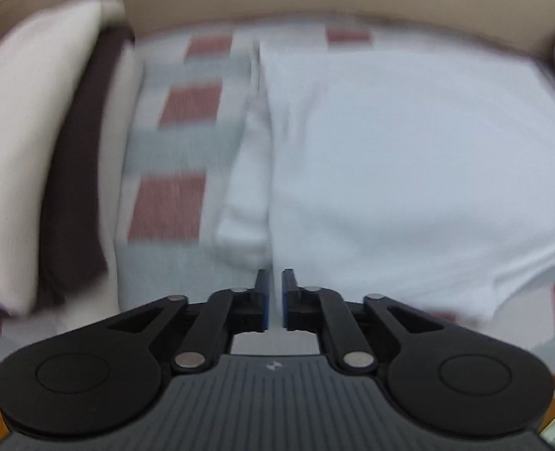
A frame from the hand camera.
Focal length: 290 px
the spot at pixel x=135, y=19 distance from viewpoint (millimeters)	365
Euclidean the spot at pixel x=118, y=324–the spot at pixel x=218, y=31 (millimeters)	450
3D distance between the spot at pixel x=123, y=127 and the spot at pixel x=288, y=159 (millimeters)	193
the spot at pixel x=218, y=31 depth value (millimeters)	371
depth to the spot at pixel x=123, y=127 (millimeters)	278
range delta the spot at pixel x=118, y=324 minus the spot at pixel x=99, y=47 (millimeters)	-148
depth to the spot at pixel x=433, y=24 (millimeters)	364
